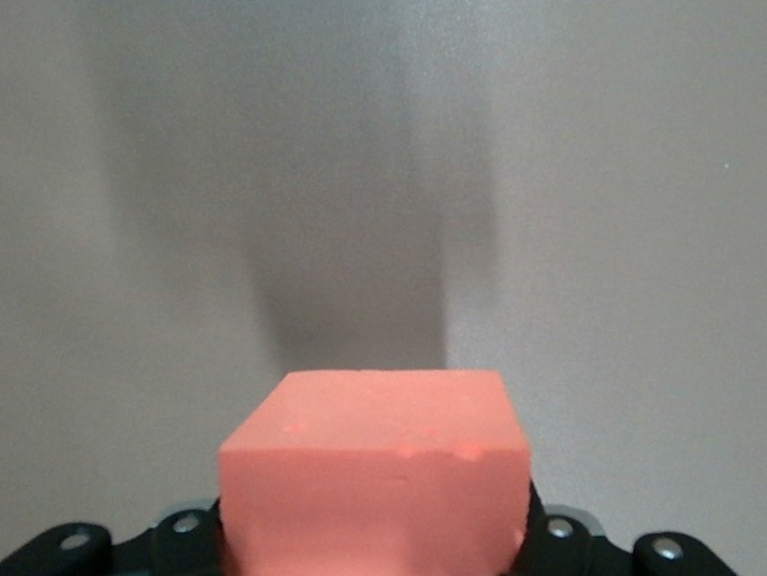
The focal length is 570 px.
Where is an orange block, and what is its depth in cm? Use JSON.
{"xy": [376, 485], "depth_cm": 11.0}
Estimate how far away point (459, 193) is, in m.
0.223
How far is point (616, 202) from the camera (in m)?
0.226
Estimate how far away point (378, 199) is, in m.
0.222
